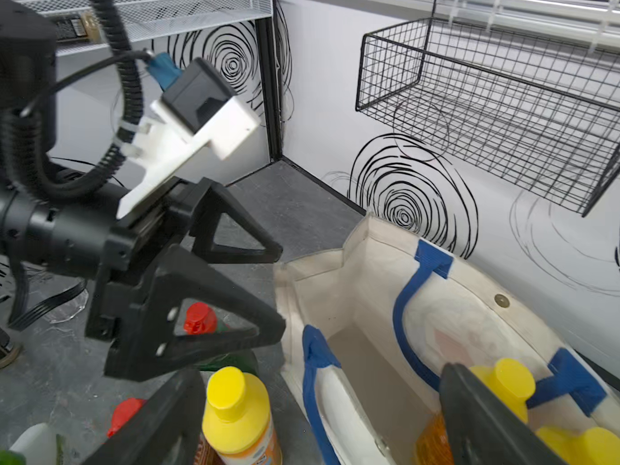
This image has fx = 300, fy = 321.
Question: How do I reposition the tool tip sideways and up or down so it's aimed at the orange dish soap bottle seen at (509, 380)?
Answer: Right: 14.0 cm; down: 12.3 cm

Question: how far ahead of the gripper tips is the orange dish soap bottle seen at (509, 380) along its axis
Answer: Around 8.8 cm

